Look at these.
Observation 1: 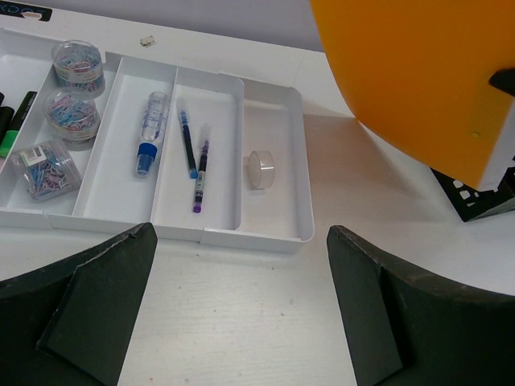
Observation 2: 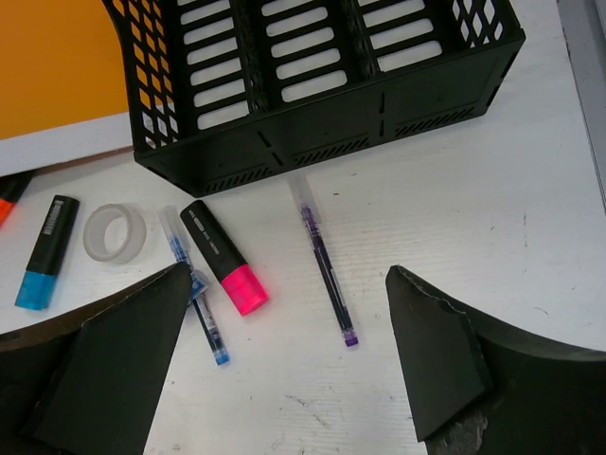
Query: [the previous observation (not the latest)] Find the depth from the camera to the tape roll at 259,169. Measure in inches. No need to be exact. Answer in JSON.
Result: {"result_in": 16}
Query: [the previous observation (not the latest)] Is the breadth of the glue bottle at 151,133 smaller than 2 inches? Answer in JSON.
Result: {"result": true}
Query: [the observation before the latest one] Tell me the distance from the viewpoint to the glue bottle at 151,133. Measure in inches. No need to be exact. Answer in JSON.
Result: {"result_in": 16}
